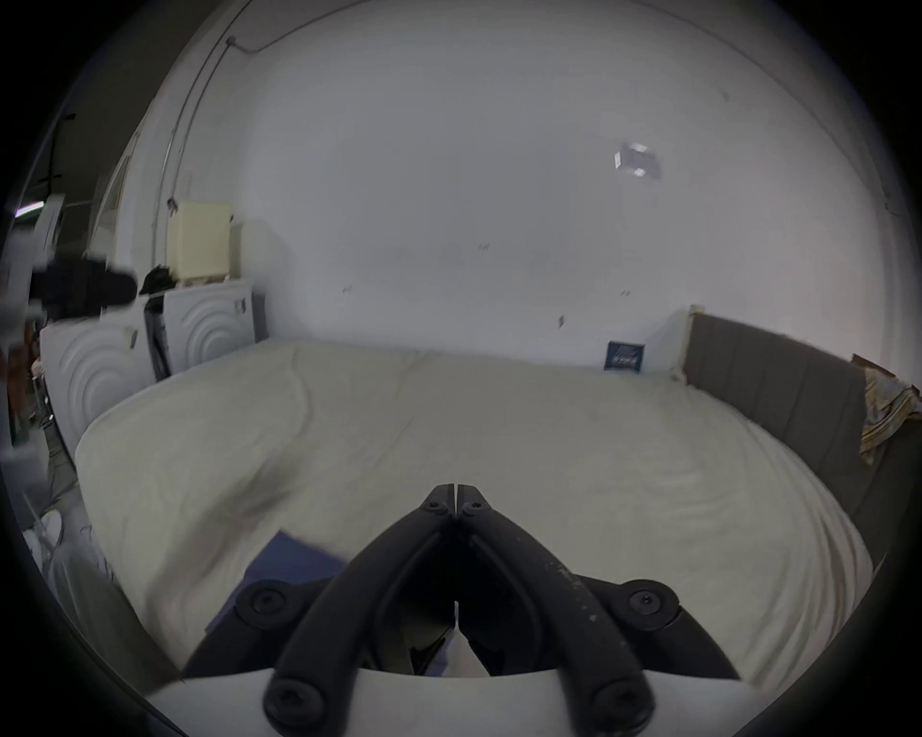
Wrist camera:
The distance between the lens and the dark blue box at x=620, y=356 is 105.2 centimetres.
